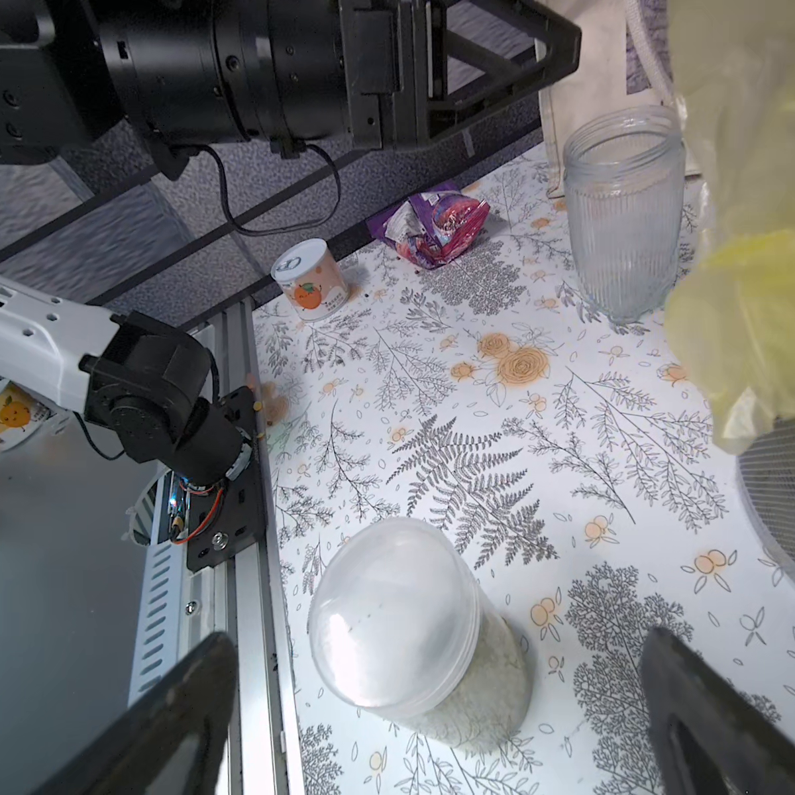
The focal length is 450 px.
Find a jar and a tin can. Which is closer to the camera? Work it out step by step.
Jar: pixel (627, 158), depth ≈ 31.5 cm
Tin can: pixel (304, 271), depth ≈ 51.7 cm
Comparison: 31.5 < 51.7
Closer: jar
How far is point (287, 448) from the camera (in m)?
0.434
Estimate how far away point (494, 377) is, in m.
0.398
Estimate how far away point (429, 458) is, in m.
0.368
